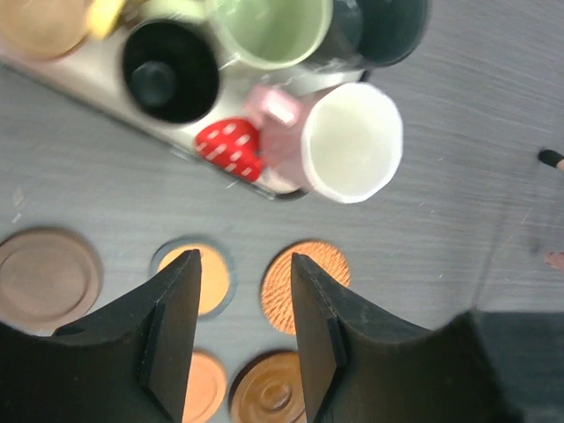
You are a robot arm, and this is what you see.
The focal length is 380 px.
How much more forward travel do the fingers need to be level with the orange coaster near (322, 251)? 15.1 cm
Forward distance along the gripper's pointing direction, fingertips to the small pink printed ceramic mug? 14.5 cm
What side-to-side motion aligns the claw with the small pink printed ceramic mug? right: 6.4 cm
